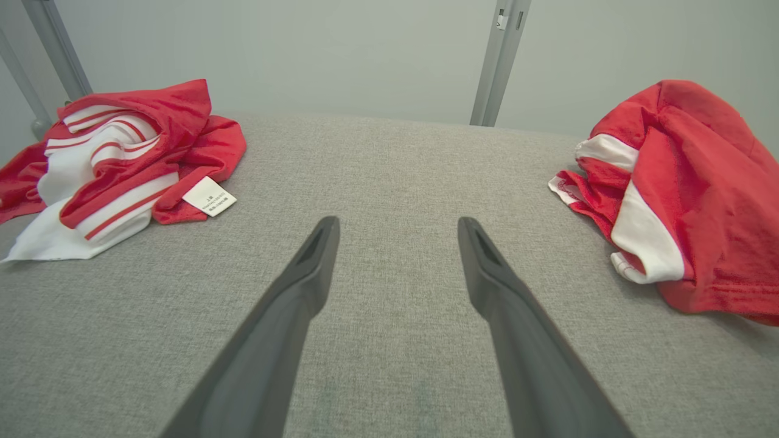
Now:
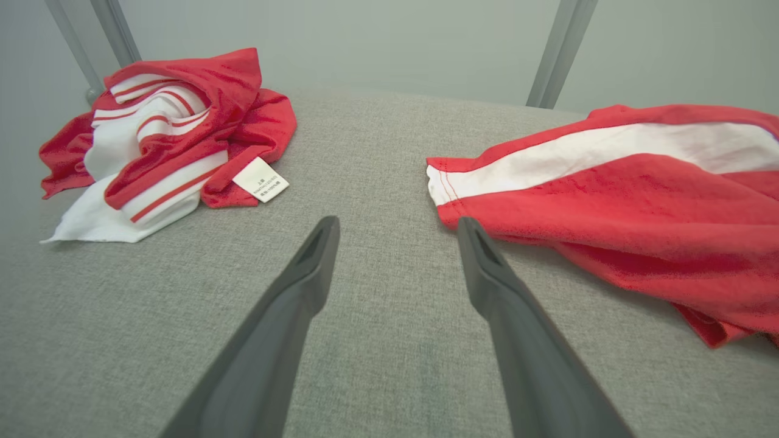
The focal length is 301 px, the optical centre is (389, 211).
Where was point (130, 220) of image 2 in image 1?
[84, 238]
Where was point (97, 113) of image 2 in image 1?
[50, 142]
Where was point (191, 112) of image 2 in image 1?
[143, 138]
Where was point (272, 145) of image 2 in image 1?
[221, 165]
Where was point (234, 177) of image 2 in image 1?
[183, 195]
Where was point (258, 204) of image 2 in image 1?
[207, 219]
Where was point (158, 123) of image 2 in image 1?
[111, 148]
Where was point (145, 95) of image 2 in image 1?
[98, 124]
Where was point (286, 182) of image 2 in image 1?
[234, 198]
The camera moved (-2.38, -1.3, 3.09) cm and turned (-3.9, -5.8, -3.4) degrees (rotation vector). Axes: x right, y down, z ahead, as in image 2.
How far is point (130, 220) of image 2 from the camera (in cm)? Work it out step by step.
Same point in image 1: (84, 238)
Lens distortion: too large to triangulate
Depth ≈ 18.2 cm
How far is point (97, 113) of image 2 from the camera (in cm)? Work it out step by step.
Same point in image 1: (50, 142)
Lens distortion: too large to triangulate
Depth ≈ 22.1 cm
